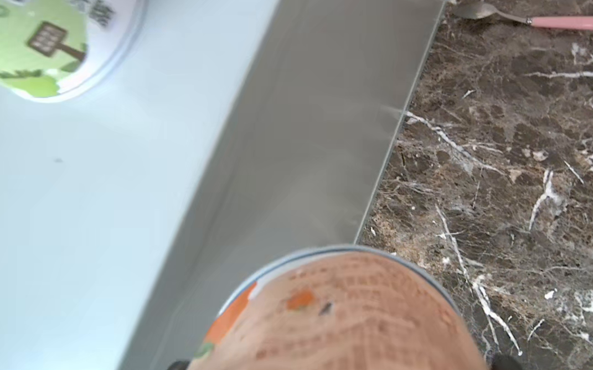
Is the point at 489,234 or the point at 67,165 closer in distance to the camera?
the point at 67,165

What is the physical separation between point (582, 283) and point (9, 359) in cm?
47.0

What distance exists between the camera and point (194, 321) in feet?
0.539

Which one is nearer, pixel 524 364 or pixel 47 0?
pixel 47 0

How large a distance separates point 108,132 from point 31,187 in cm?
3.7

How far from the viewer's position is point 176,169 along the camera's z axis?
0.138 m

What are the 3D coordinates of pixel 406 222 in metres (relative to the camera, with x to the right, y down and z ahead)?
(0.137, 0.043, 0.444)

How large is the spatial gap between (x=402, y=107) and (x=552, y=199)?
20.0 cm

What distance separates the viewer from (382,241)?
1.478 ft

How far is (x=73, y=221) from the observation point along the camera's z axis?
148 mm

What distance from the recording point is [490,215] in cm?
41.3

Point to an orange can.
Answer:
[348,316]

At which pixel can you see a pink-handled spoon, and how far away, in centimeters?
[537, 22], 42.5 centimeters

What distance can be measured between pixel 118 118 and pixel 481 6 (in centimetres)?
47.7

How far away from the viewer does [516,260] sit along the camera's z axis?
0.397 meters

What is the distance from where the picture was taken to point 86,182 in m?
0.149

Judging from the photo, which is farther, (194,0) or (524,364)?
(524,364)

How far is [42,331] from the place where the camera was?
0.143 m

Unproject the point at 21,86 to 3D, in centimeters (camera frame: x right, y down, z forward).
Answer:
(-10.0, -3.5, 15.0)
